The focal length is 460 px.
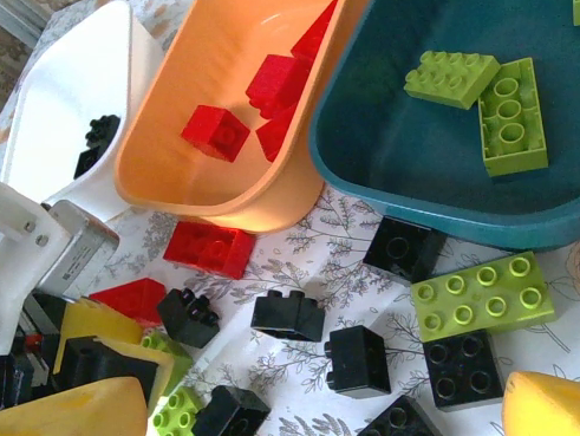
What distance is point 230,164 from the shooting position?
0.385m

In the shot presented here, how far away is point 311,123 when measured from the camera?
0.267 meters

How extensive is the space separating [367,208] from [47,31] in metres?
0.710

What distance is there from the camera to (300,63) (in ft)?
1.152

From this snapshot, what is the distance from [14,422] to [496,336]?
0.215 m

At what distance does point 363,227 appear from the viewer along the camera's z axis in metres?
0.297

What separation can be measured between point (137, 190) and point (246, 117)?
11.1 cm

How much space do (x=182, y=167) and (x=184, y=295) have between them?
12.8cm

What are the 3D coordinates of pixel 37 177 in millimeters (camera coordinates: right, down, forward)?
(-255, -41, 481)

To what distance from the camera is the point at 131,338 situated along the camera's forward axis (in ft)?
1.059

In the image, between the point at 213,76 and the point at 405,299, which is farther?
the point at 213,76

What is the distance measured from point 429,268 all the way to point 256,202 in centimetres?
10.8

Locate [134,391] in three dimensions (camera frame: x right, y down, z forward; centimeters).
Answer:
(-3.0, 3.4, 9.1)

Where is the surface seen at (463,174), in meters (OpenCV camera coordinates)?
(0.105, -0.026, 0.271)

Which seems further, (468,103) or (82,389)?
(468,103)

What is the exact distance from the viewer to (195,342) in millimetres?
314

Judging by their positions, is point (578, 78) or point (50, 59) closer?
point (578, 78)

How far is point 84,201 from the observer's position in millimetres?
402

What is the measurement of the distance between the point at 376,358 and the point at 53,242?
0.170 m

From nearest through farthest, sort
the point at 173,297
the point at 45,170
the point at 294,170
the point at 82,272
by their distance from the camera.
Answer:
the point at 82,272 → the point at 294,170 → the point at 173,297 → the point at 45,170

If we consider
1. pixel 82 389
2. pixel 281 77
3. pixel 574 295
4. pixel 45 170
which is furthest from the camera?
pixel 45 170

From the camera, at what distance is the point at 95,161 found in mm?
459

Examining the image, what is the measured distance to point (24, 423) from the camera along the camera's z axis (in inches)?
2.89
